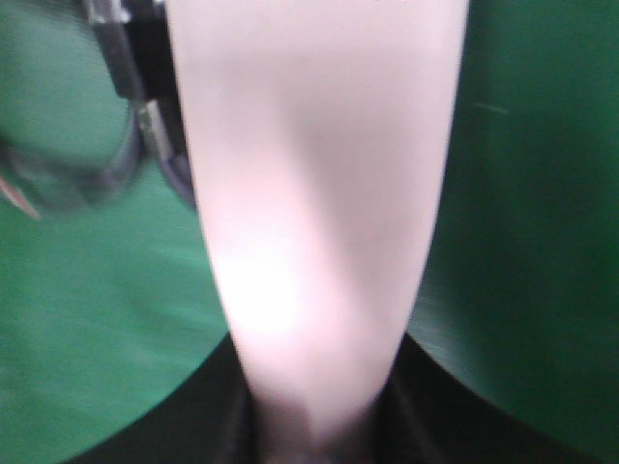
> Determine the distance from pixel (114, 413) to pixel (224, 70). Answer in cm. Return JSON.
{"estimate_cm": 15.8}
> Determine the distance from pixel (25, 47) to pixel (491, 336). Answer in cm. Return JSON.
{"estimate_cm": 16.2}
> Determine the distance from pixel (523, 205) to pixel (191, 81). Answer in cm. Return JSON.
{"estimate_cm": 10.4}
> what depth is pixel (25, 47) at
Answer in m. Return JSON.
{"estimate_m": 0.125}
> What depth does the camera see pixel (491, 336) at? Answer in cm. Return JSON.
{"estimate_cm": 15.9}
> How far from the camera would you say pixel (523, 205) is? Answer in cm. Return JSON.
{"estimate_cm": 13.9}
